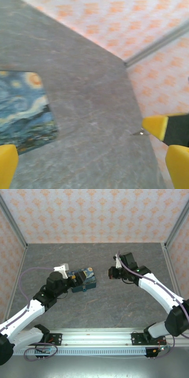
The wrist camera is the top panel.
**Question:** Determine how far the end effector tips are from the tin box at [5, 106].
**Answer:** Estimated at 0.173 m.

